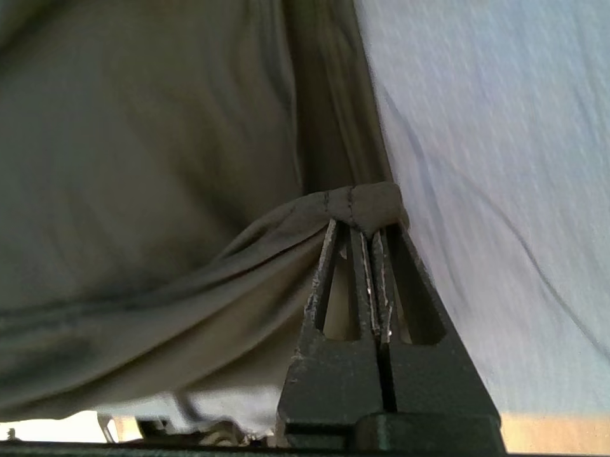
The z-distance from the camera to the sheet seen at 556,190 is 6.6in.
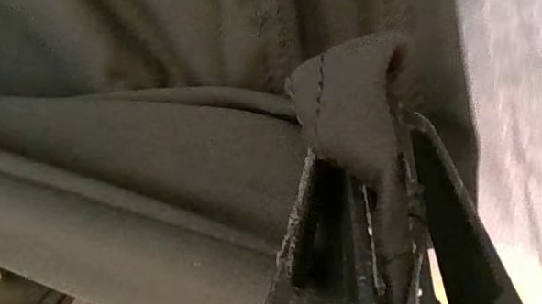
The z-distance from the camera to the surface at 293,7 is 5.9in.
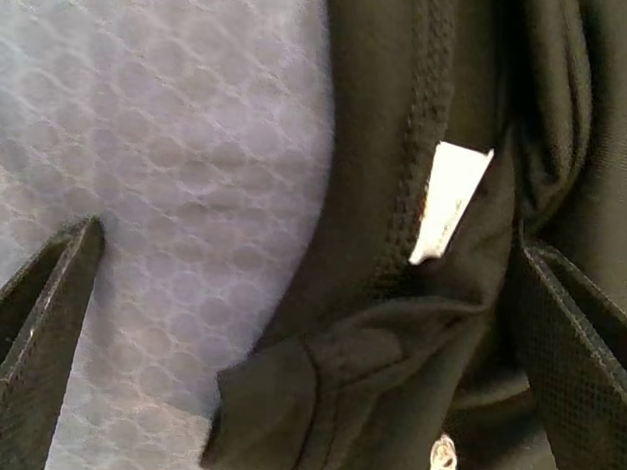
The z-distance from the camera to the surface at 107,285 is 4.0in.
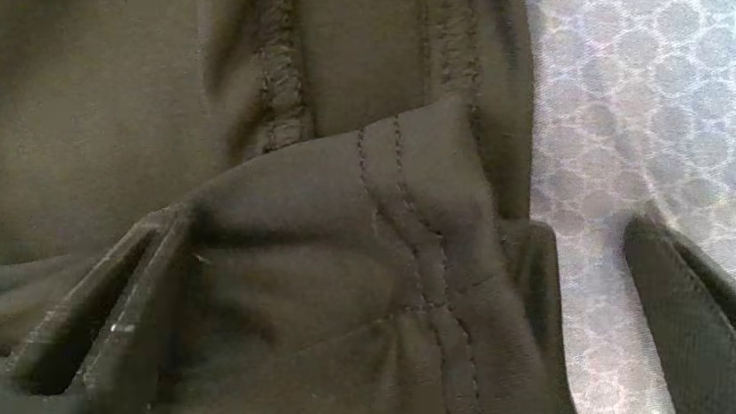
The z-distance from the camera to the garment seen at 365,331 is 4.3in.
